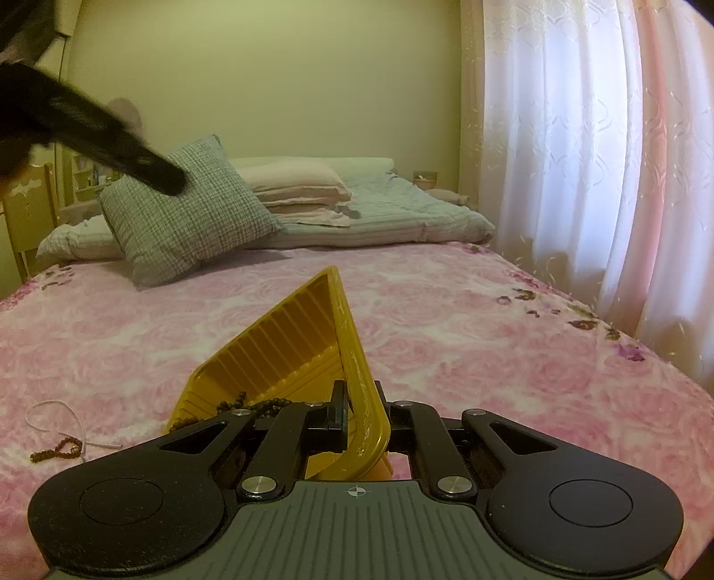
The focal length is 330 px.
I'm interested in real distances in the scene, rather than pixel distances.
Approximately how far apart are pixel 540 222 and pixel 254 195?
1.280m

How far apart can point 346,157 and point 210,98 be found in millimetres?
969

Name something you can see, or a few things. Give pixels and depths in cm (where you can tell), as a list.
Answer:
- small brown bead bracelet [60,449]
- grey checked cushion [188,214]: 69.0 cm
- white cord [54,413]
- folded blanket [393,214]: 97.6 cm
- yellow ribbed tray [286,339]: 34.2 cm
- dark brown bead string [268,407]

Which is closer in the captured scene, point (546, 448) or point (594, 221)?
point (546, 448)

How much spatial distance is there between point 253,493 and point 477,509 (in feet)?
0.133

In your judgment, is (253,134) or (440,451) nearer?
(440,451)

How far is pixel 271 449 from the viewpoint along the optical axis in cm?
6.9

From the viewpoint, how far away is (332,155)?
1.947 metres

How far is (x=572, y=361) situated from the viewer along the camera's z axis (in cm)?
40.1

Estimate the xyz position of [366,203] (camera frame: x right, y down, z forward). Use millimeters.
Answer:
(29, -334, 1040)

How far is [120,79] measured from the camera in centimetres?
138.0

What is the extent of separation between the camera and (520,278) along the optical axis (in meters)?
0.734

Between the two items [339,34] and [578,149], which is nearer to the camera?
[578,149]

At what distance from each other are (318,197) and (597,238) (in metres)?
1.064

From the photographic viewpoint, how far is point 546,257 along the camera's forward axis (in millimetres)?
1380

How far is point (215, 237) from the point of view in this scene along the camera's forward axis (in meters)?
0.726

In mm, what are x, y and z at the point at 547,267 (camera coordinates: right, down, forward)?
(901, -191, 1384)

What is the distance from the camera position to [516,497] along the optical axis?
1.86 inches
